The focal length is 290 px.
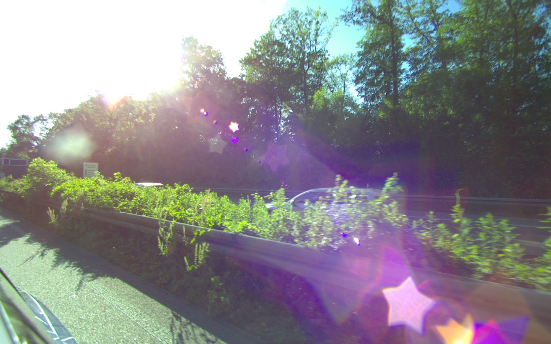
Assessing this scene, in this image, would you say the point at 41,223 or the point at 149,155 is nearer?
the point at 41,223

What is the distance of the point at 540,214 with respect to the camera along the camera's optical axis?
11956 millimetres

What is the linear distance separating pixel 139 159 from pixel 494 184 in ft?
143

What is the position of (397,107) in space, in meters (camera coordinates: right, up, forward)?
(7.86, 3.87, 17.88)

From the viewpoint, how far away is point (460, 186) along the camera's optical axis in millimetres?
15447

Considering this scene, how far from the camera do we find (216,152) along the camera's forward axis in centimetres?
3416

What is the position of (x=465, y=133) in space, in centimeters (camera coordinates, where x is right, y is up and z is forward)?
(1045, 198, 1540)

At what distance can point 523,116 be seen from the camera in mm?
14566

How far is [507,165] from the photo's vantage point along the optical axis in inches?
579

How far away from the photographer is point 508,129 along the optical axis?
16581mm

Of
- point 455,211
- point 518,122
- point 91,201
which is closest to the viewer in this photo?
point 455,211

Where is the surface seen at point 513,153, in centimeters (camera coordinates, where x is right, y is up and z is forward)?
(1243, 89, 1468)

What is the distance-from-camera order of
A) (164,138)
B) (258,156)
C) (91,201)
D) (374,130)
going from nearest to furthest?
(91,201) → (374,130) → (258,156) → (164,138)

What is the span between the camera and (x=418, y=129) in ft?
56.5

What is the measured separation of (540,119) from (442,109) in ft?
14.1

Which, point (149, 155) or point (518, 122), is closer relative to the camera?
point (518, 122)

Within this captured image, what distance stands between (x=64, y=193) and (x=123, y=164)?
136 ft

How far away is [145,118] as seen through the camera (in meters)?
53.4

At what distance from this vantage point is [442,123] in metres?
17.5

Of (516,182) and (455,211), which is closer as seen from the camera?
(455,211)

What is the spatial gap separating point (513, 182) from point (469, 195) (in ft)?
7.10

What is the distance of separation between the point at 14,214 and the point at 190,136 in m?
27.0

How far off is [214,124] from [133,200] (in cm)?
2703
